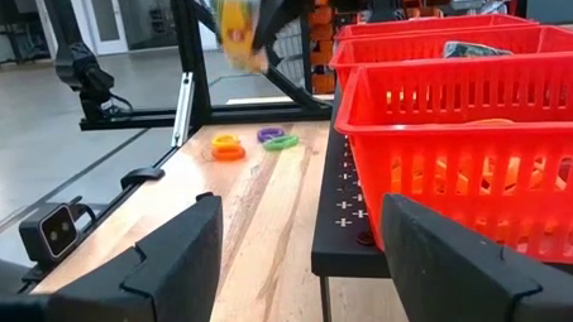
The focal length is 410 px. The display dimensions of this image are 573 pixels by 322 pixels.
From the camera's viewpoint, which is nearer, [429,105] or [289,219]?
[429,105]

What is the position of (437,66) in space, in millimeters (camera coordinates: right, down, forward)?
(83, -52, 230)

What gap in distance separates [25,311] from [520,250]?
0.600ft

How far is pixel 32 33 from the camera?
4.340 m

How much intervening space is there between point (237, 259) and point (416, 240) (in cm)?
34.9

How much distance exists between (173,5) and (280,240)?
1.676 ft

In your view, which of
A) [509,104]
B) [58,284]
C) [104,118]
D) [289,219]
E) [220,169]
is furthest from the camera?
[104,118]

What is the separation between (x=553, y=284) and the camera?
0.065 m

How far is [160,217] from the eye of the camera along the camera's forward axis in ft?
1.665

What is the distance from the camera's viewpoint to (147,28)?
436.8cm

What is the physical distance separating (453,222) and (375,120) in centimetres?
15.7

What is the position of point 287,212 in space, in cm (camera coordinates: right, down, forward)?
(0.1, 6.1, 49.6)

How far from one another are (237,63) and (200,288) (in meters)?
0.243

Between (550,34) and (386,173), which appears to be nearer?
(386,173)

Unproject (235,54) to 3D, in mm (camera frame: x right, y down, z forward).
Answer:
(-37, -78, 299)

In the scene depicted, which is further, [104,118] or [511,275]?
[104,118]

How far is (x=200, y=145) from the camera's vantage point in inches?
28.66

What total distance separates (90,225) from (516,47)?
0.483m

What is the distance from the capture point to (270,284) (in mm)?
382

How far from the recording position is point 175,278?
0.068m

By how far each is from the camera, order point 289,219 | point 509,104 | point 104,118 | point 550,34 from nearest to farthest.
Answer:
point 509,104 → point 550,34 → point 289,219 → point 104,118

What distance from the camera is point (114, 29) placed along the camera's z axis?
4.361 meters

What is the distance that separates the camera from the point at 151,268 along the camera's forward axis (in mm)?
67
